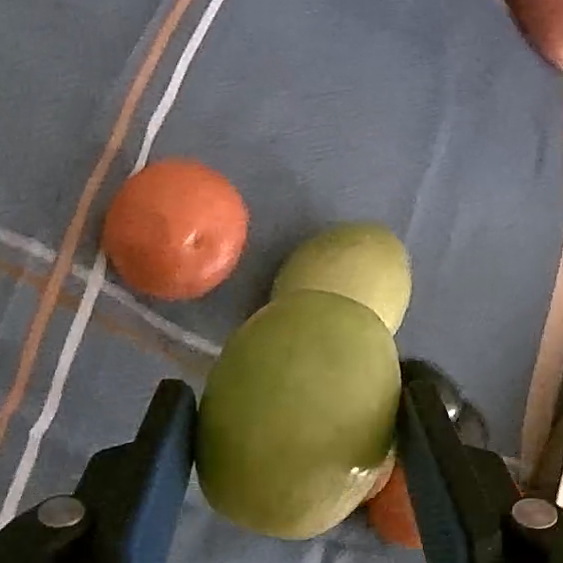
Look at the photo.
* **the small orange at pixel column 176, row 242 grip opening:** 4 centimeters
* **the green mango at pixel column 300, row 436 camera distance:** 10 centimeters
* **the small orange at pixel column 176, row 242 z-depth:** 15 centimeters
